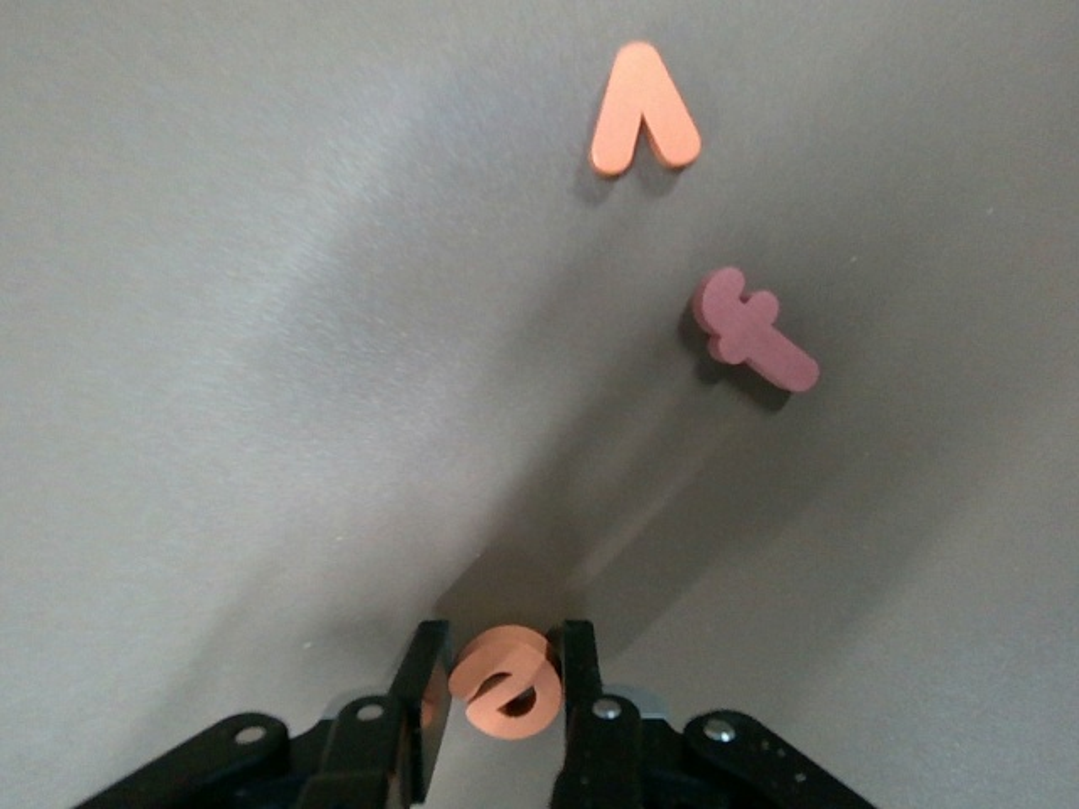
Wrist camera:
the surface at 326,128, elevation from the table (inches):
0.0
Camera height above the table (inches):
5.8
